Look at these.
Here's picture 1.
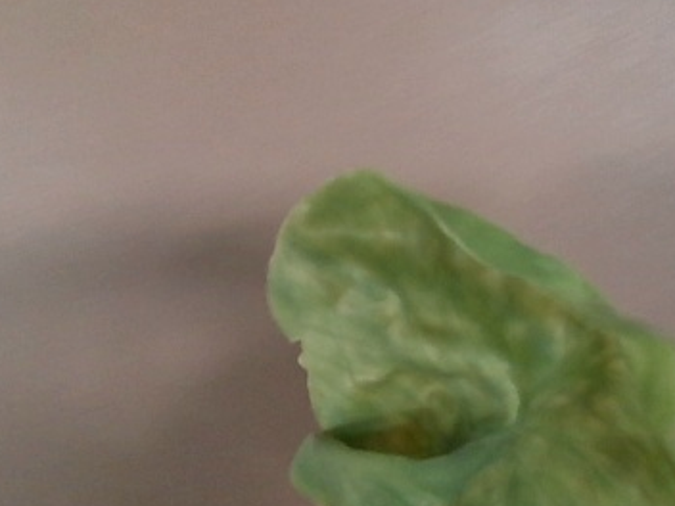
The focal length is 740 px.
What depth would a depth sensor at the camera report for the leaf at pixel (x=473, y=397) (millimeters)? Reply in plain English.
It's 152 millimeters away.
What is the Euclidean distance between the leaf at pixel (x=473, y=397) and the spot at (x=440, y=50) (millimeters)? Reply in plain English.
Just about 130 millimeters.
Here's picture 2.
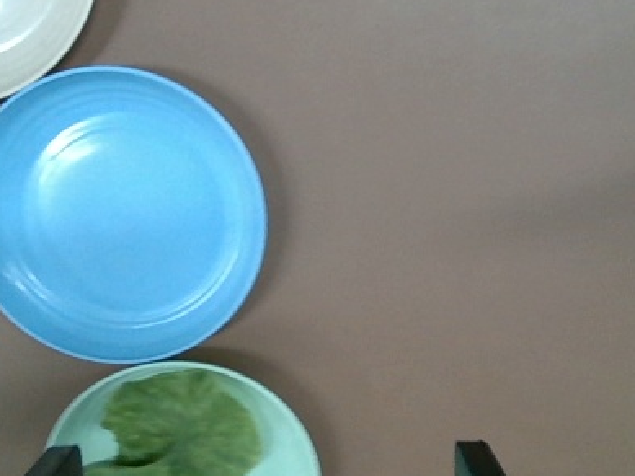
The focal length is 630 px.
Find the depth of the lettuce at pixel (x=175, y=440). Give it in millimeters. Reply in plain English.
Its depth is about 465 millimeters.
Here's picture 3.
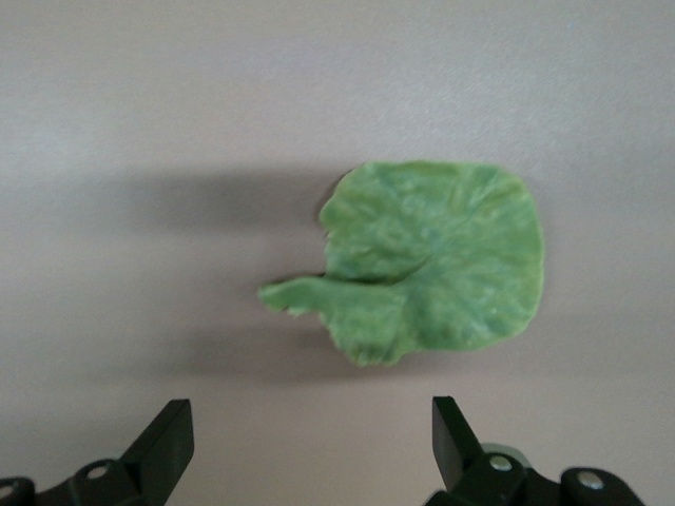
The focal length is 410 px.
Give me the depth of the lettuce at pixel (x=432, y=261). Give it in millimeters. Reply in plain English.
I'd say 208 millimeters.
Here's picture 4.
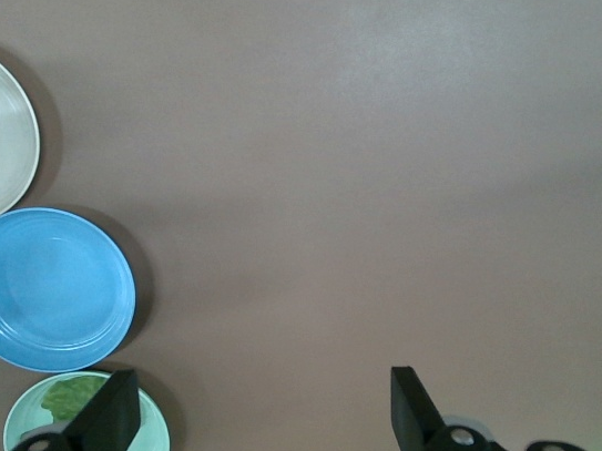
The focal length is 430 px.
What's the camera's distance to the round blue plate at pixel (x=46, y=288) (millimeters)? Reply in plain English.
499 millimeters from the camera.
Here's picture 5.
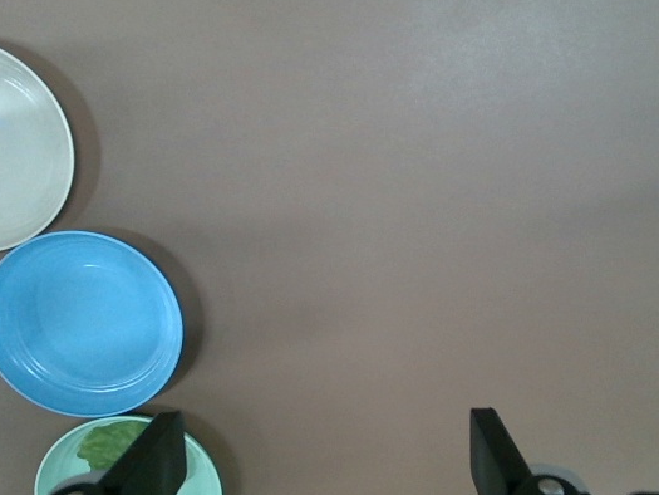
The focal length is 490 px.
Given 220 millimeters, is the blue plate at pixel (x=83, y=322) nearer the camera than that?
No.
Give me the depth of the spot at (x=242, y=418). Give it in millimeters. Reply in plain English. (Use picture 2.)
The camera is 462 millimeters from the spot at (x=242, y=418).
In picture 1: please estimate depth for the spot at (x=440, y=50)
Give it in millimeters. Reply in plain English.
About 240 millimeters from the camera.
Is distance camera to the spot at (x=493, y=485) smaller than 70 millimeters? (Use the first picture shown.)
No.
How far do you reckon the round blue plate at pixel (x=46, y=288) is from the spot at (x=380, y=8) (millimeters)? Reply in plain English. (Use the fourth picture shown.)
Looks like 499 millimeters.
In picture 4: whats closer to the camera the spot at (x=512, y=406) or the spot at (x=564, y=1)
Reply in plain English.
It's the spot at (x=564, y=1).
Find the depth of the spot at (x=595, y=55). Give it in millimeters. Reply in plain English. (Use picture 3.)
185 millimeters or so.
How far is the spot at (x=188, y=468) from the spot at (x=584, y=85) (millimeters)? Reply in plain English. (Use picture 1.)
Around 189 millimeters, point to point.
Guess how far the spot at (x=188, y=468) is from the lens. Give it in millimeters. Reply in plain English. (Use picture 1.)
Depth: 268 millimeters.
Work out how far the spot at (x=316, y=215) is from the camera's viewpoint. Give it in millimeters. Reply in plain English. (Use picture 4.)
Around 507 millimeters.
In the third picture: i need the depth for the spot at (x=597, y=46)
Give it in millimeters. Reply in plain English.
Roughly 185 millimeters from the viewpoint.
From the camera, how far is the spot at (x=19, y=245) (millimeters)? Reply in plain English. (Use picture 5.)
About 486 millimeters from the camera.
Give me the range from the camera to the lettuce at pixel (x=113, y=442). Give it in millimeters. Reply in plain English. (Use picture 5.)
547 millimeters.
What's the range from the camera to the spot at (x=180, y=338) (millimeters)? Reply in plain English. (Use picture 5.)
The camera is 505 millimeters from the spot at (x=180, y=338).
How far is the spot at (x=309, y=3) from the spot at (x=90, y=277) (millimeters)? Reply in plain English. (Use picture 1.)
The distance is about 118 millimeters.
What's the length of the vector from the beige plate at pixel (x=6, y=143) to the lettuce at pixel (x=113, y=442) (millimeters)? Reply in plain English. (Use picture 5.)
roughly 329 millimeters
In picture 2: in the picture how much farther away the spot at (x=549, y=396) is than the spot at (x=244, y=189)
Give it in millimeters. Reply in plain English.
Around 64 millimeters, I think.
